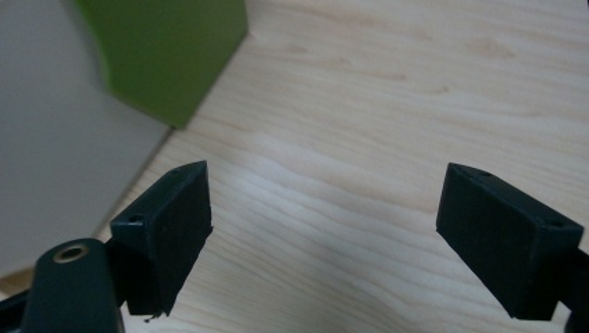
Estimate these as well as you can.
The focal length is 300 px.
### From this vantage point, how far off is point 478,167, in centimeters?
19.1cm

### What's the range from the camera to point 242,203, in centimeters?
18.0cm

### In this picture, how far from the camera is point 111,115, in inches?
6.0in

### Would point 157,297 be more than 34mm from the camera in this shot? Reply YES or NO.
YES

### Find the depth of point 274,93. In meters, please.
0.226m

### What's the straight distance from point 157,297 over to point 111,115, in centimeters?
11.8cm

